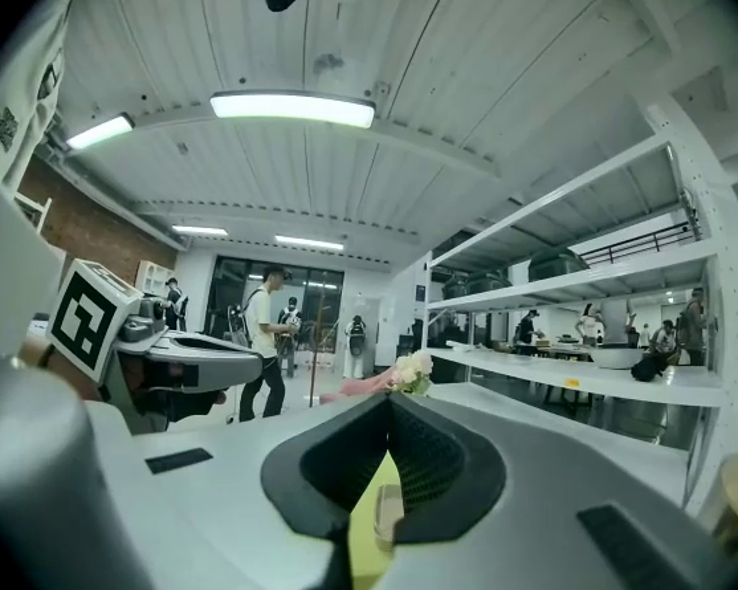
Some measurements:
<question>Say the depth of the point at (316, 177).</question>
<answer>2.22 m</answer>
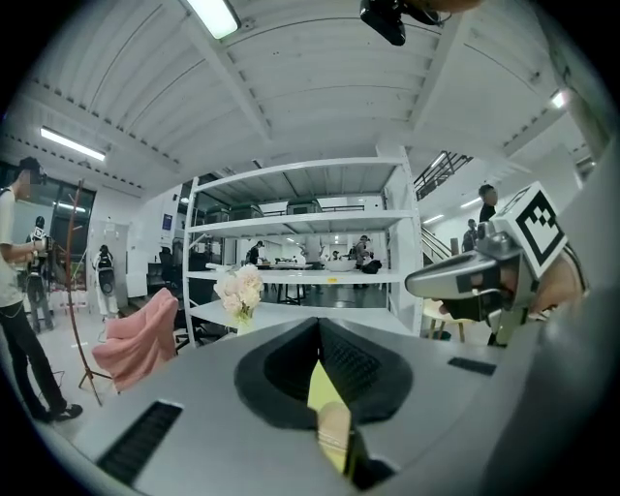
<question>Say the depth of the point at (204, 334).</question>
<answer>1.51 m</answer>
